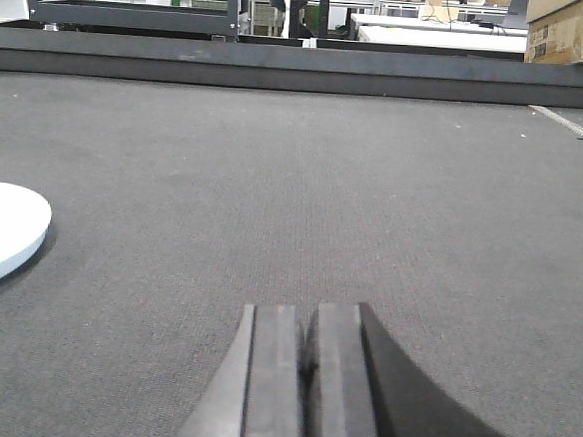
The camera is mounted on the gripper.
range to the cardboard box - 892 mm.
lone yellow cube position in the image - Lone yellow cube not found.
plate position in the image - (8, 228)
